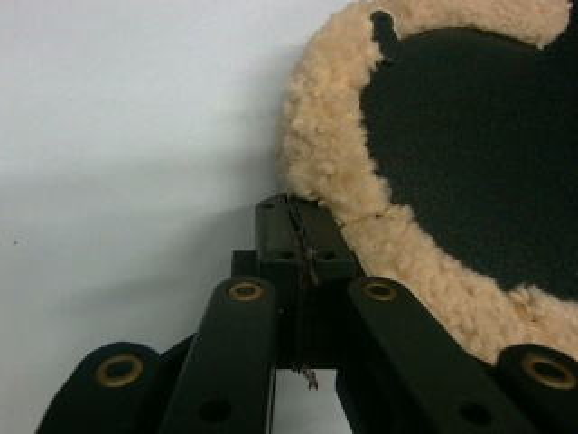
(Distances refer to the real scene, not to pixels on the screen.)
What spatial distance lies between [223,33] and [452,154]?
0.093 m

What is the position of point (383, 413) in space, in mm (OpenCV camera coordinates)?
(15, 31, 63)

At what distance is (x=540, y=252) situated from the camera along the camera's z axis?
0.410 feet

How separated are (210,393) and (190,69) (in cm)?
11.5

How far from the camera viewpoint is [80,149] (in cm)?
11.2

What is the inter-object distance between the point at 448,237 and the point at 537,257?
0.030 meters

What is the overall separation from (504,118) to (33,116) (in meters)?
0.165

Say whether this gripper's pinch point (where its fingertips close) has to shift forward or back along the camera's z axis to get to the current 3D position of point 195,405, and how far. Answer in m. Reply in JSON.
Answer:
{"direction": "back", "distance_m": 0.066}

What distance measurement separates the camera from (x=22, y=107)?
114 millimetres

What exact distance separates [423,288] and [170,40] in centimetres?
11.7

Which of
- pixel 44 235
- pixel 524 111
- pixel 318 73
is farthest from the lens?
pixel 524 111

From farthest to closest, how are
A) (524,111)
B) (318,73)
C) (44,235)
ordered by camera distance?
(524,111), (318,73), (44,235)

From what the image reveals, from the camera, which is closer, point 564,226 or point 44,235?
point 44,235

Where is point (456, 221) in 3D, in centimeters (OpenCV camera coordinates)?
(4.9, 0.1, 12.1)

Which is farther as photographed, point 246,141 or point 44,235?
point 246,141

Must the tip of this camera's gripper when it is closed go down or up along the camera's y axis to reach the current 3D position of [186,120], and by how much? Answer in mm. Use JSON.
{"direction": "up", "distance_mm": 39}

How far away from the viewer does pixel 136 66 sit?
0.425 ft

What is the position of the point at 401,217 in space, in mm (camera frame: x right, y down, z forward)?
(31, 0, 112)

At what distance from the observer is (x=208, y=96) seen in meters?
0.131

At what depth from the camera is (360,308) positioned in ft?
0.221

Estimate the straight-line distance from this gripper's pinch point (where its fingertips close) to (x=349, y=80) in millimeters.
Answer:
56

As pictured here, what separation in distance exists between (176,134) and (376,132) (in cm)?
6.4

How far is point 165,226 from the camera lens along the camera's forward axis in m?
0.109

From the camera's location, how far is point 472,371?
0.181ft

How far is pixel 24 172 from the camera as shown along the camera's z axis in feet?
0.346

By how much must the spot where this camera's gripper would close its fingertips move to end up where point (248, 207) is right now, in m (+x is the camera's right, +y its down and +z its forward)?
(-0.011, -0.011, 0.002)

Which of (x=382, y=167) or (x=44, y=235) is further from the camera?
(x=382, y=167)
